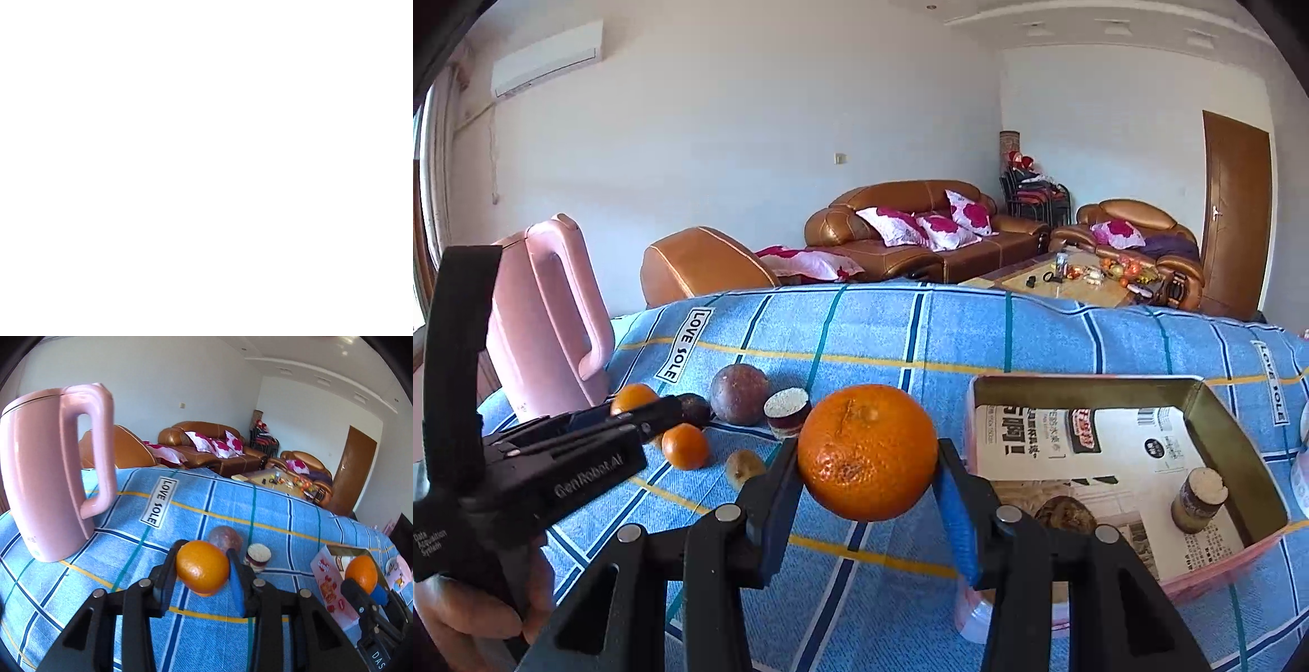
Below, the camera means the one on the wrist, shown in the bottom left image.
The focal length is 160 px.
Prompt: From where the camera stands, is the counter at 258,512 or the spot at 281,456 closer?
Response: the counter at 258,512

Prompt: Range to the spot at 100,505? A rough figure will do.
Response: The spot at 100,505 sits about 17 cm away.

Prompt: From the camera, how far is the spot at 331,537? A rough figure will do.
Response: 25 cm, roughly.

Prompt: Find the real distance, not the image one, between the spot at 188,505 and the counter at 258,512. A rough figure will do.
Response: Straight line: 12 cm.

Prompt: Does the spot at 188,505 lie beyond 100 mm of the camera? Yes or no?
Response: yes

